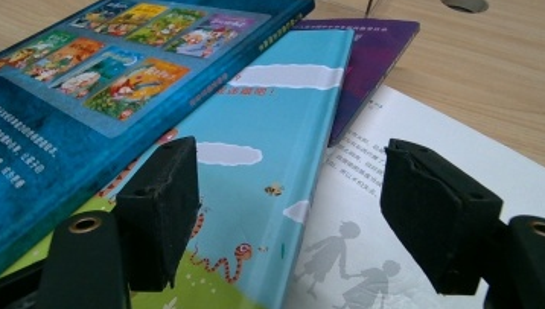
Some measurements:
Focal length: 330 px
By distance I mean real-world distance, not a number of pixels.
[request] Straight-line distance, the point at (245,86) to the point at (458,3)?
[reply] 11.7 inches
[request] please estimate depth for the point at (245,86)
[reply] About 7.9 inches.
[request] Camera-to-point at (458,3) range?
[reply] Looks like 14.2 inches.
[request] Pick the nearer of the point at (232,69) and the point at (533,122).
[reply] That would be the point at (232,69).
